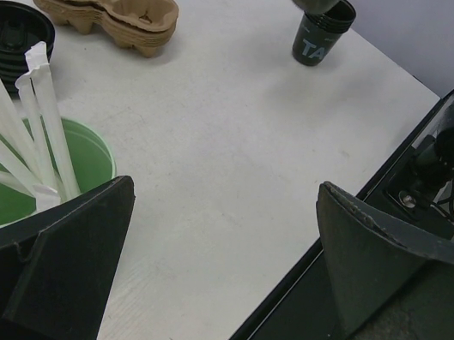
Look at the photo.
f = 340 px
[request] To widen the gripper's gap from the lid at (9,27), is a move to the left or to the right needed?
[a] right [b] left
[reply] [a]
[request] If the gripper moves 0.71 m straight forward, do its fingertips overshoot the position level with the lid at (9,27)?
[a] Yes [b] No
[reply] [a]
